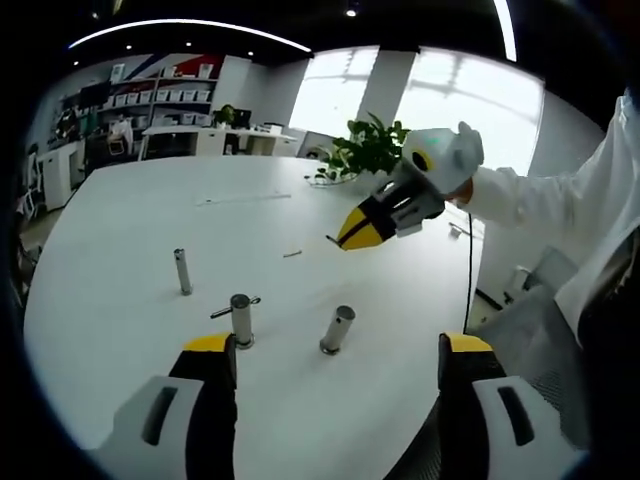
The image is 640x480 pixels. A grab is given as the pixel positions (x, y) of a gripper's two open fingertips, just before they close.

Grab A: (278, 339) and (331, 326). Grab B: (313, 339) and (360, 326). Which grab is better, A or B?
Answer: B

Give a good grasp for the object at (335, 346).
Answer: [[319, 322], [354, 339]]

